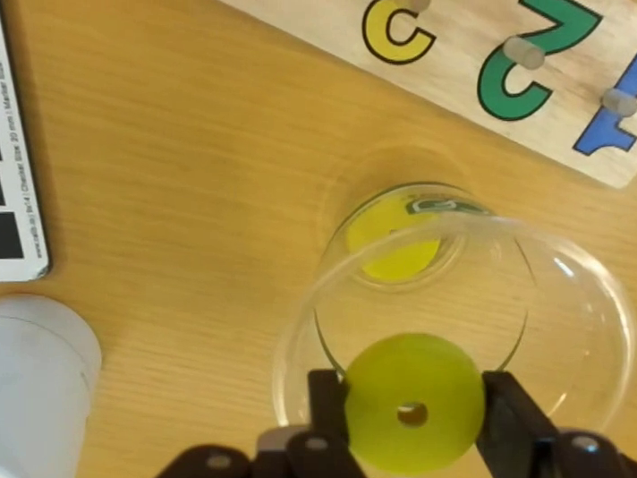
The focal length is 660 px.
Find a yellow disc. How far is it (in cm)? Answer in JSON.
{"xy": [412, 383], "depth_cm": 16.0}
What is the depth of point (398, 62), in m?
0.225
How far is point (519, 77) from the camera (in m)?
0.228
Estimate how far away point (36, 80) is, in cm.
23.6
